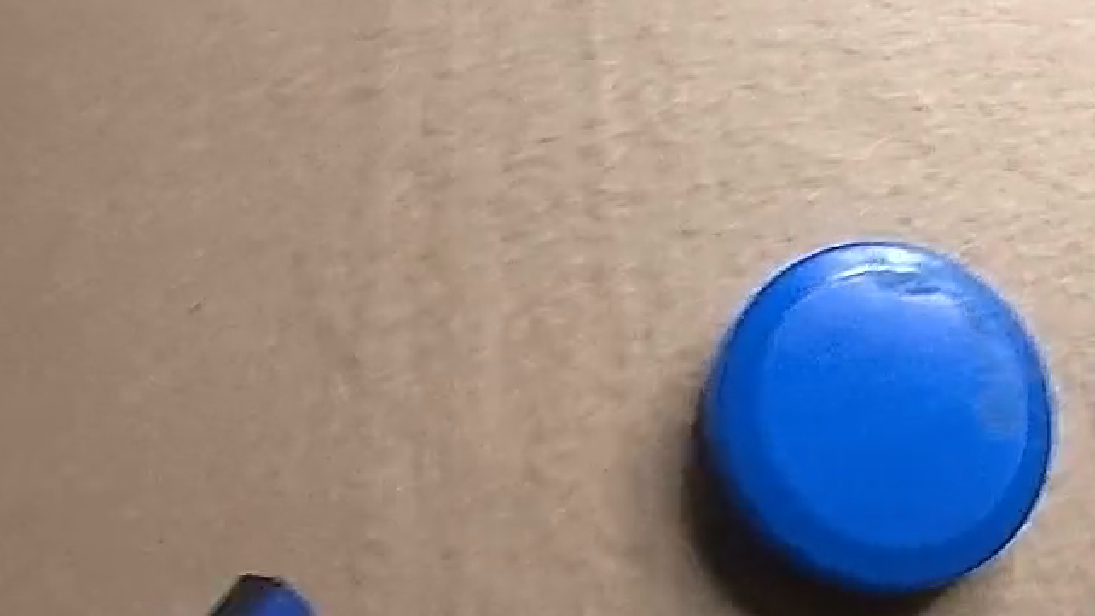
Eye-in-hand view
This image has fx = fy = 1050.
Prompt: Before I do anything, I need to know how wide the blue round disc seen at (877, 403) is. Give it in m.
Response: Looks like 0.048 metres.

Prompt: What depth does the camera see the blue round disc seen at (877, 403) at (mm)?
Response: I'd say 138 millimetres.

